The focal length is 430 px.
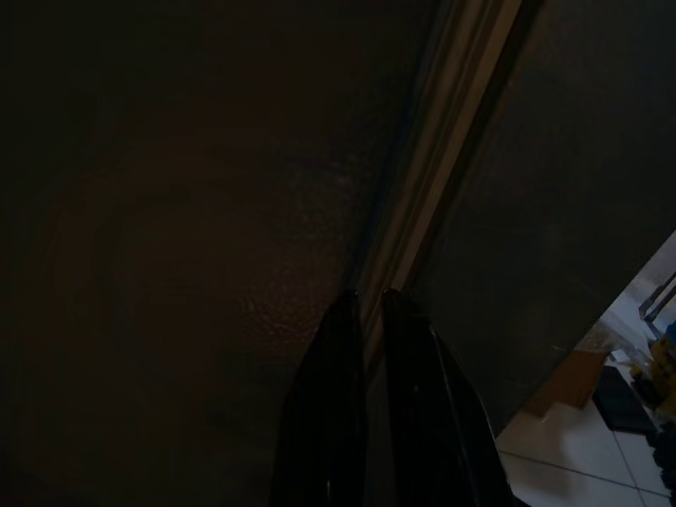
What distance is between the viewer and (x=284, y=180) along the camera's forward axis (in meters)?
0.11

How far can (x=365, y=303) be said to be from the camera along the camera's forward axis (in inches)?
4.24

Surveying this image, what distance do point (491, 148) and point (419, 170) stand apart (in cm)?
1.6

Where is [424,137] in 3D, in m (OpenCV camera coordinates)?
(0.017, -0.025, 0.089)

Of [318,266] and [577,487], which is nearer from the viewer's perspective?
[318,266]

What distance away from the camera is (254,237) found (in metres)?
0.12

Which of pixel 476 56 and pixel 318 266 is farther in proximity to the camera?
pixel 318 266

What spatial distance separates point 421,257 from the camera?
10.2 cm

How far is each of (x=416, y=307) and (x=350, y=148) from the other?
0.04 meters

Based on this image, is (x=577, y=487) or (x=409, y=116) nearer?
(x=409, y=116)

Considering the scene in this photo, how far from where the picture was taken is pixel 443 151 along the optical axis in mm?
89

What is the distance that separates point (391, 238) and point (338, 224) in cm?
1.4

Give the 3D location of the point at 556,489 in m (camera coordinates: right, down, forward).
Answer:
(0.430, 0.469, 0.845)

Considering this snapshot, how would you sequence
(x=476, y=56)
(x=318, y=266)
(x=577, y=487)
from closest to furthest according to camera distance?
(x=476, y=56)
(x=318, y=266)
(x=577, y=487)

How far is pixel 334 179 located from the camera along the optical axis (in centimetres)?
10.1

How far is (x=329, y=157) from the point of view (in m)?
0.10

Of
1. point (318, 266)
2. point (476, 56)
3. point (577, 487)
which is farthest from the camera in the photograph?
point (577, 487)

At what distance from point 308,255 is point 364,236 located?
0.056 feet

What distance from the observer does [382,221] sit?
0.10 meters

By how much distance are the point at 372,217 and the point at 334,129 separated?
0.075 ft

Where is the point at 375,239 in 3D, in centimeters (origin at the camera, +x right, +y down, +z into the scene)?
(0.8, -0.4, 10.4)

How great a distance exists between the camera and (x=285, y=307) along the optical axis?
0.12m
